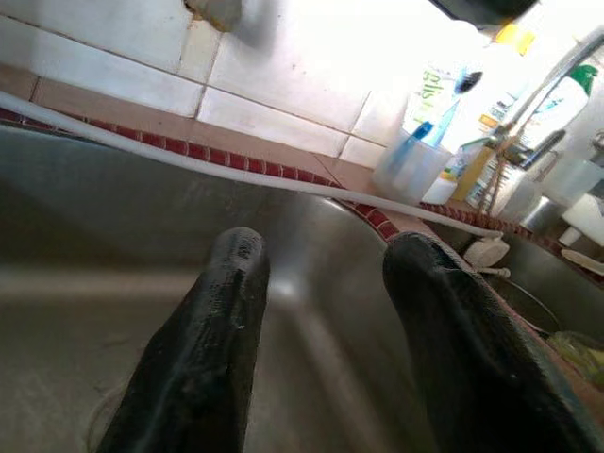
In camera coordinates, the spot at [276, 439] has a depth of 0.318 m.
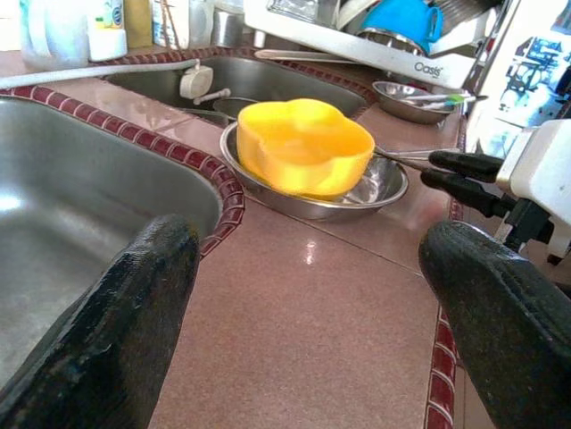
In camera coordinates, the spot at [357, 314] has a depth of 0.214 m.
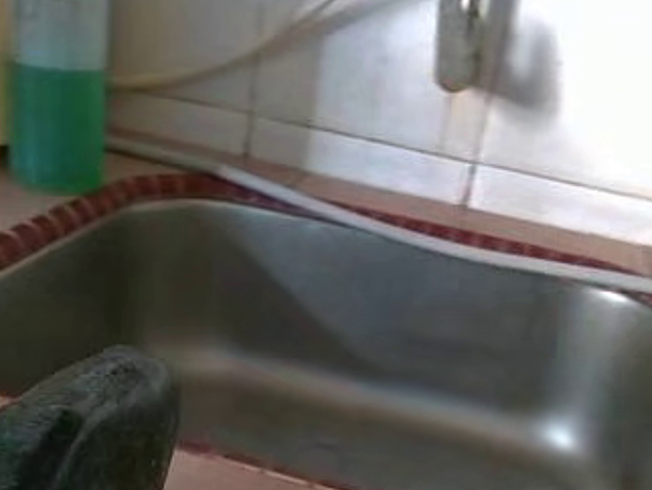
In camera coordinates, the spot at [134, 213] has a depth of 0.588 m.
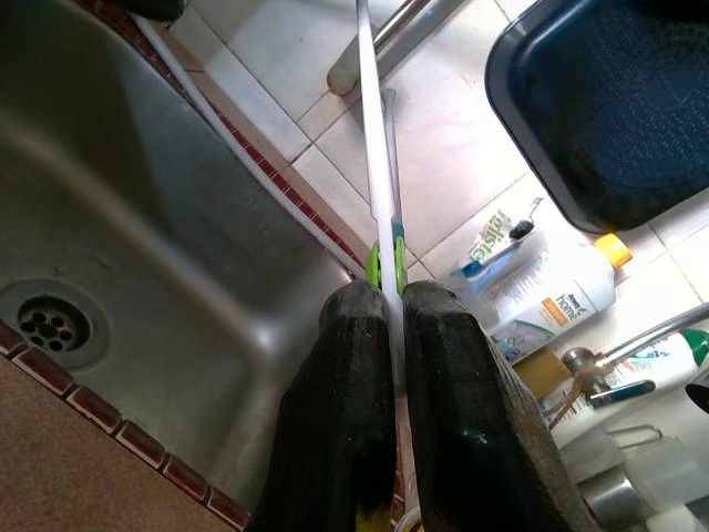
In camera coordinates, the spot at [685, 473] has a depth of 0.573 m.
